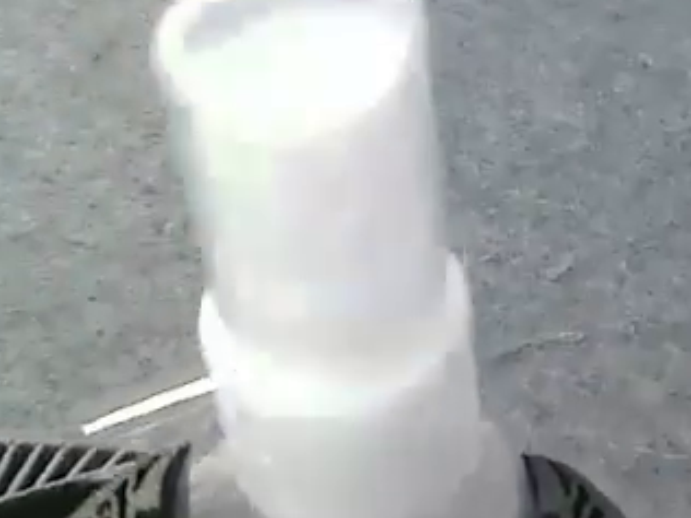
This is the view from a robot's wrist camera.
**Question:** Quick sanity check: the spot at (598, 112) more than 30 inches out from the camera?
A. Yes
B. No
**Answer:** B

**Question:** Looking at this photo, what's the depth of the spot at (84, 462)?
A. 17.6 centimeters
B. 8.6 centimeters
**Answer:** A

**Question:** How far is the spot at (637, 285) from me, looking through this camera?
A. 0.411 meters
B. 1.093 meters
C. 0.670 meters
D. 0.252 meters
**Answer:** A

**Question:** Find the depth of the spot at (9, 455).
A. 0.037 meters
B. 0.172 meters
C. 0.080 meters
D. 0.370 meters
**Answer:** B

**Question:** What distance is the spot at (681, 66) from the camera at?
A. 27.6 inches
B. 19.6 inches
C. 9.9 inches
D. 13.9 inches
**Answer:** B

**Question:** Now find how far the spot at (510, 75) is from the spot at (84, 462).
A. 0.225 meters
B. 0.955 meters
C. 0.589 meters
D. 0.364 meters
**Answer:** D

